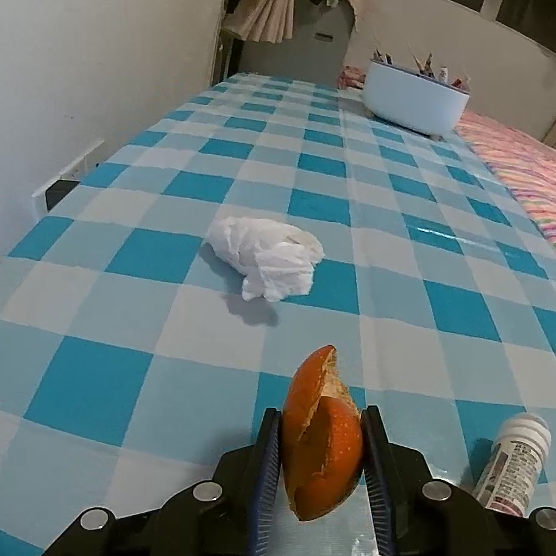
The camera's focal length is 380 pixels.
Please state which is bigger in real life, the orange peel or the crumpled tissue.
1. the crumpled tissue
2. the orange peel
1
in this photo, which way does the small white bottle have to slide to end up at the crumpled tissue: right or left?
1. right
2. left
2
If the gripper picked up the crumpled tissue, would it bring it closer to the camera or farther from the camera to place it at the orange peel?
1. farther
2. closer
2
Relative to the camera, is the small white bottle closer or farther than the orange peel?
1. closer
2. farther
2
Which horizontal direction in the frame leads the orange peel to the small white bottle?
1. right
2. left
1
